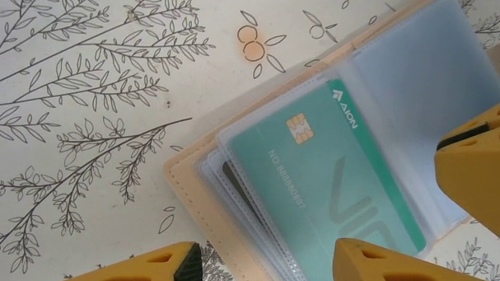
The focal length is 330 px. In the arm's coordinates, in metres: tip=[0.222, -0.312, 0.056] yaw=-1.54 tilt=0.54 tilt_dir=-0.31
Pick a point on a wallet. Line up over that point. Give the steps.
Wallet: at (352, 130)
Spot straight below the gripper: (247, 226)
Offset right in the picture ≈ 0.045 m
Offset up in the picture ≈ 0.040 m
Picture right, in the arm's axes = (cos(yaw), sin(yaw)) = (cos(-1.54), sin(-1.54)) = (0.031, -1.000)
Picture up, in the arm's axes = (-sin(yaw), cos(yaw)) = (1.000, 0.031)
Move = offset right × picture right + offset up × picture up = 0.045 × (0.031, -1.000) + 0.040 × (1.000, 0.031) = (0.041, -0.044) m
Target = tip + move = (0.222, -0.312) + (0.041, -0.044) = (0.263, -0.356) m
Distance to move = √(0.041² + (-0.044)²) = 0.060 m
Lined up to begin with (within 0.02 m)? 0.060 ≥ 0.02, so no
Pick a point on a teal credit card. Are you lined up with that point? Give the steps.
Teal credit card: at (310, 160)
Spot straight below the gripper: (247, 226)
Offset right in the picture ≈ 0.027 m
Offset up in the picture ≈ 0.027 m
Picture right, in the arm's axes = (cos(yaw), sin(yaw)) = (cos(-1.54), sin(-1.54)) = (0.031, -1.000)
Picture up, in the arm's axes = (-sin(yaw), cos(yaw)) = (1.000, 0.031)
Move = offset right × picture right + offset up × picture up = 0.027 × (0.031, -1.000) + 0.027 × (1.000, 0.031) = (0.028, -0.026) m
Target = tip + move = (0.222, -0.312) + (0.028, -0.026) = (0.250, -0.338) m
Distance to move = √(0.028² + (-0.026)²) = 0.038 m
Lined up (within 0.02 m)? 0.038 ≥ 0.02, so no
